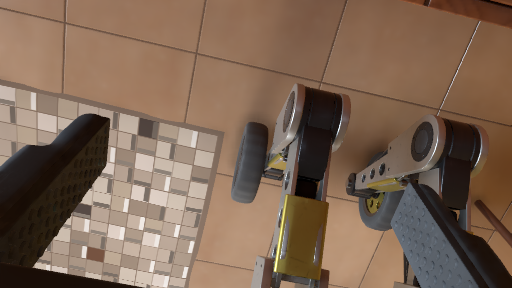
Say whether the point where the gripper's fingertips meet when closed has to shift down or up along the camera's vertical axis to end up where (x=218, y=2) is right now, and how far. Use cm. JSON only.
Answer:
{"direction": "up", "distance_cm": 35.2}

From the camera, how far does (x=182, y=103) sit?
3.578 feet

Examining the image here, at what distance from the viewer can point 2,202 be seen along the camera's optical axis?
3.55 inches

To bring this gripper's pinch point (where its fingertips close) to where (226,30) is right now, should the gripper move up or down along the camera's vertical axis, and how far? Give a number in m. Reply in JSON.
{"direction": "up", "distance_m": 0.292}

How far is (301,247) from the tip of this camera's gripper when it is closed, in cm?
46.5

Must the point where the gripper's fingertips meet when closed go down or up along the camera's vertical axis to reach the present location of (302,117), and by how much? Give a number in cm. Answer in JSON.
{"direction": "up", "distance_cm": 5.2}

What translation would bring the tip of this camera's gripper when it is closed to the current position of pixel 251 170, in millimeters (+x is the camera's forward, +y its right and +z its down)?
(790, -11, 50)

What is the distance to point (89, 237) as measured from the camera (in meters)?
1.277

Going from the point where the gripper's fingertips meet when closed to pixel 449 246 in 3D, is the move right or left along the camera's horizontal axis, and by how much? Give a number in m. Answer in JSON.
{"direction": "right", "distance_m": 0.056}

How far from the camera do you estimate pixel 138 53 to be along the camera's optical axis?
1035mm

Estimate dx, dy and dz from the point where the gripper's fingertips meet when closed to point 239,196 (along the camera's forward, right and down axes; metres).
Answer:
(0.829, -0.041, 0.116)

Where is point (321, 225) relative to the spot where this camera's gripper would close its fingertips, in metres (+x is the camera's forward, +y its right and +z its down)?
(0.453, 0.096, 0.110)

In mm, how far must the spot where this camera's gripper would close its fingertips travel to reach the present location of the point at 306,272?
469

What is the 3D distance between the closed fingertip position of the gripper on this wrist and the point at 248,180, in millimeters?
799

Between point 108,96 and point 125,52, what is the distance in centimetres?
13.2

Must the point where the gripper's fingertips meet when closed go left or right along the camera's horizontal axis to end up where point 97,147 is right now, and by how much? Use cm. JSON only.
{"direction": "left", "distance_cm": 5.3}

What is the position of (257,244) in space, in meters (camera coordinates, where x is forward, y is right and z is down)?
(1.288, 0.005, 0.318)

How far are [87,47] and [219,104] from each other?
0.362 m

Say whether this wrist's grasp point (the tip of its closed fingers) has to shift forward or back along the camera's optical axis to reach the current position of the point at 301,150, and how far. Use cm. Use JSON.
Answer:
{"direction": "forward", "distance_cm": 48.1}

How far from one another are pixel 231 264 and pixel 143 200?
356 mm
